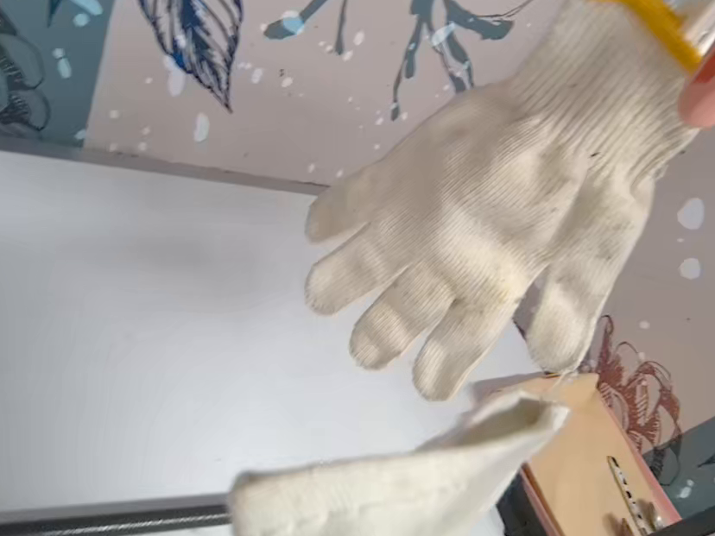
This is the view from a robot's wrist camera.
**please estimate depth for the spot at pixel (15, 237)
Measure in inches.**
16.3 inches

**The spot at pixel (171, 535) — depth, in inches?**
13.7 inches

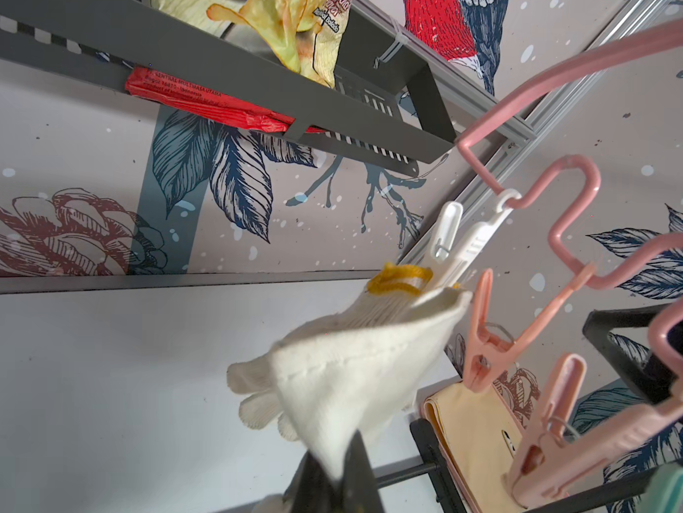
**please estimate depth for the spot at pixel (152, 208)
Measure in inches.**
18.1 inches

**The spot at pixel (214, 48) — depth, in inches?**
7.6 inches

